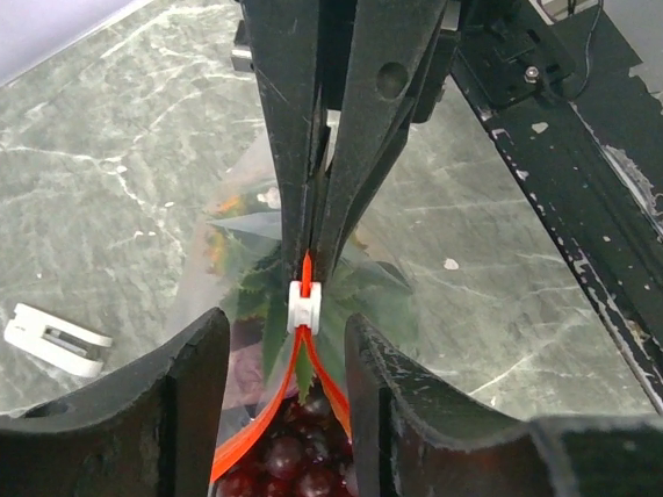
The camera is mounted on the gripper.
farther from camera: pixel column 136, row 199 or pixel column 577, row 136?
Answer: pixel column 136, row 199
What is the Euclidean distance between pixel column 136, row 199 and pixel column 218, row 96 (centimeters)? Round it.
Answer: 13
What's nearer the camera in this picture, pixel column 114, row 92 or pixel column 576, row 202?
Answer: pixel column 576, row 202
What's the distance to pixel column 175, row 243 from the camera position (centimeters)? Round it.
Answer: 45
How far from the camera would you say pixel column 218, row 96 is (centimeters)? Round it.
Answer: 50
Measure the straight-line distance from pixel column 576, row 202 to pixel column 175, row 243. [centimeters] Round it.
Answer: 33
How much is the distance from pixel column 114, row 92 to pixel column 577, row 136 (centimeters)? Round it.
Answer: 45
